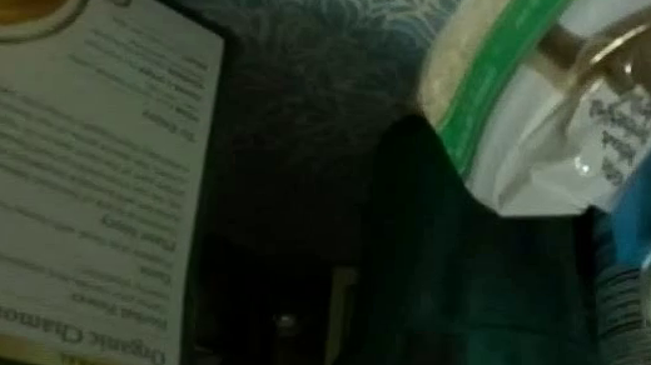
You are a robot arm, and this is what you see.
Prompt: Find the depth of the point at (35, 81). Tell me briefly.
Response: 22.6 centimeters or so.

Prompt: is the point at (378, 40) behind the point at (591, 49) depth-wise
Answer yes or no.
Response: Yes.

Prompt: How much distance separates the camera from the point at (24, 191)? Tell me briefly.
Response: That's 21.5 centimeters.

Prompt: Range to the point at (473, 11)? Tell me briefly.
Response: 23.2 centimeters or so.

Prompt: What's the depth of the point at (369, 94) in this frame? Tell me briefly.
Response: 28.9 centimeters from the camera.

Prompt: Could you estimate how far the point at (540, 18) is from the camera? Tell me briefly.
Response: 20.0 centimeters from the camera.

